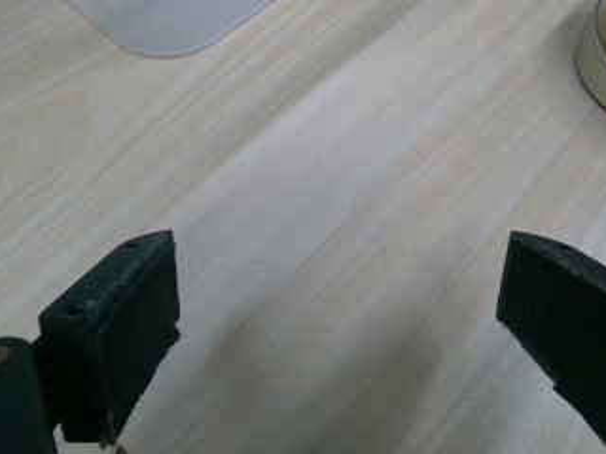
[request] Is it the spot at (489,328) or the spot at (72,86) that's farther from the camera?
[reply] The spot at (72,86).
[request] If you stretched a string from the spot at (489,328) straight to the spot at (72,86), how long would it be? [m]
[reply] Approx. 0.173 metres.
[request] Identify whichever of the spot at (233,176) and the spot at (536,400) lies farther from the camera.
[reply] The spot at (233,176).
